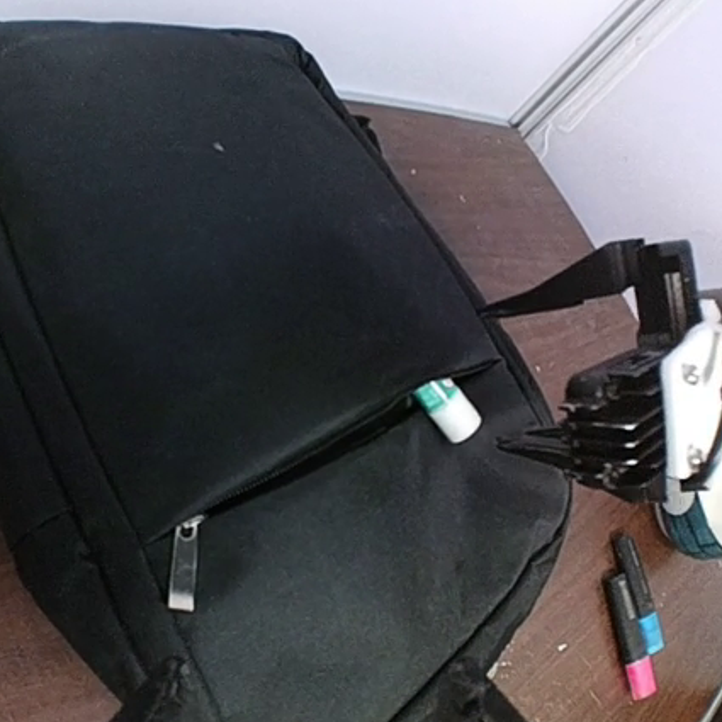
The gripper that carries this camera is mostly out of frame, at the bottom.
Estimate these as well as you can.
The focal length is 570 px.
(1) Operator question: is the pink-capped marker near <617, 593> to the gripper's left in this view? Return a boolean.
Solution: false
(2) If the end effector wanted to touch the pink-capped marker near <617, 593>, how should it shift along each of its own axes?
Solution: 24.0 centimeters to the right, 22.4 centimeters down, 23.2 centimeters forward
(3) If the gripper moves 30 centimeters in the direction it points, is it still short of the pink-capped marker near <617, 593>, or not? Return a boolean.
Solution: false
